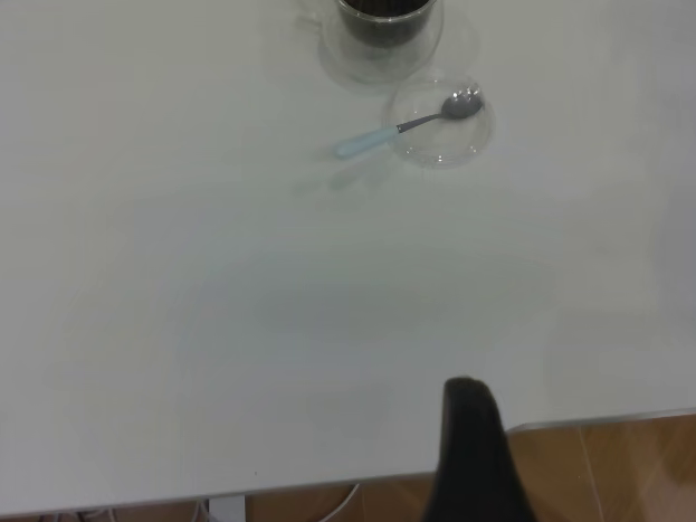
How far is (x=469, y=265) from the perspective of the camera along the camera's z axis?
20.14 inches

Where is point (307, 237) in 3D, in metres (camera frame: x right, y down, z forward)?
(-0.031, -0.018, 0.523)

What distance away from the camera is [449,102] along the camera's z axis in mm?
572

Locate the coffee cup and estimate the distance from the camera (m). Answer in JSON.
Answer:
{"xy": [381, 32], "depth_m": 0.537}

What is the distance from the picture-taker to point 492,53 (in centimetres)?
59.8

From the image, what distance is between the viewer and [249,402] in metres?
0.47

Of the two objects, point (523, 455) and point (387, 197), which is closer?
point (387, 197)

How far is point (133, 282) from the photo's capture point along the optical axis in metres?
0.51

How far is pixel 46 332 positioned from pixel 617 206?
434 millimetres

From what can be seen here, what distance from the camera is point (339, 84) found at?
58.6 centimetres

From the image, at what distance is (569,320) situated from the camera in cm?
49.1

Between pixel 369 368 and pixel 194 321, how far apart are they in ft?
0.43

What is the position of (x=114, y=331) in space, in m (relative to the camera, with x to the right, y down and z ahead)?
(-0.167, 0.050, 0.493)

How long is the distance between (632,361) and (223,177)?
33.5 cm

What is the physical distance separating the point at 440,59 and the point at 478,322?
242 millimetres

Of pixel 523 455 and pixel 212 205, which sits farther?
pixel 523 455

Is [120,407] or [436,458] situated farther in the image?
[120,407]

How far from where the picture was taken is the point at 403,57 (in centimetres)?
57.7
